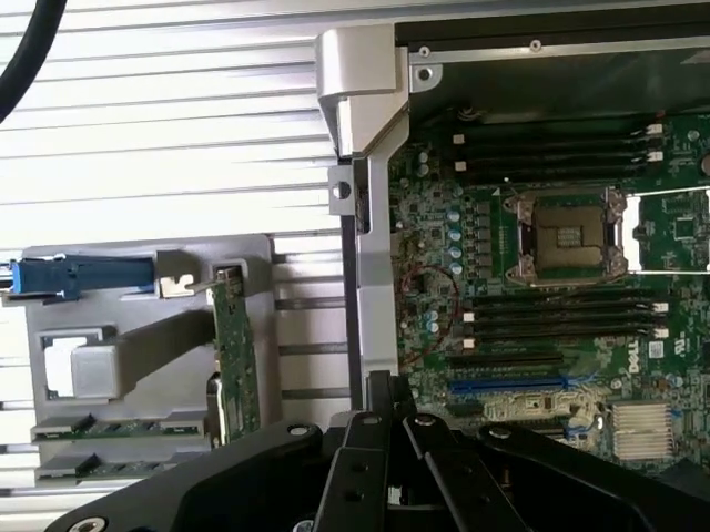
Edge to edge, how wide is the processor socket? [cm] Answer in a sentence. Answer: Side to side, the width of the processor socket is about 7.7cm.
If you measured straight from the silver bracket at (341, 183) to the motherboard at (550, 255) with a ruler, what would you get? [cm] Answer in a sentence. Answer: The distance separating the silver bracket at (341, 183) and the motherboard at (550, 255) is roughly 20.8cm.
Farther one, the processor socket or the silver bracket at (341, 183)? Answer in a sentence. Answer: Measured from the camera, the farther of the processor socket and the silver bracket at (341, 183) is the processor socket.
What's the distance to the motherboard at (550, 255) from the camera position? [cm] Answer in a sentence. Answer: Looking through the camera, the motherboard at (550, 255) is about 34.3cm away.
